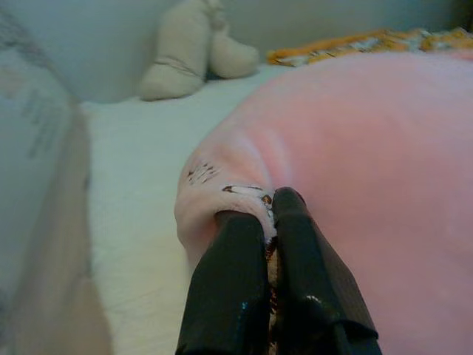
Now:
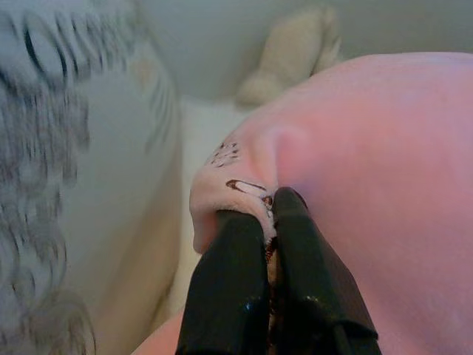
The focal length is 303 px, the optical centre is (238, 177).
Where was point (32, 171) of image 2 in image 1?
out of view
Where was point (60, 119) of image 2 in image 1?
out of view
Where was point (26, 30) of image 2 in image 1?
out of view
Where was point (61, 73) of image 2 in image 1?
out of view
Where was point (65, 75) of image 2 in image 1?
out of view
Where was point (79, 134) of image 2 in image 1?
out of view
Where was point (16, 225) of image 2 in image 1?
out of view
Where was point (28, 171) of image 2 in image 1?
out of view
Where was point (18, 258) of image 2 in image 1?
out of view
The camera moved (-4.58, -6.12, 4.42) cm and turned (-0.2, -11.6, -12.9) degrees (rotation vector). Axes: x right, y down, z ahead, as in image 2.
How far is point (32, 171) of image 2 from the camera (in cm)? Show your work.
Match in image 1: out of view, so can't triangulate
Estimated depth ≈ 21.3 cm
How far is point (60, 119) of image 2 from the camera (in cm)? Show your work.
Match in image 1: out of view, so can't triangulate
Estimated depth ≈ 26.7 cm
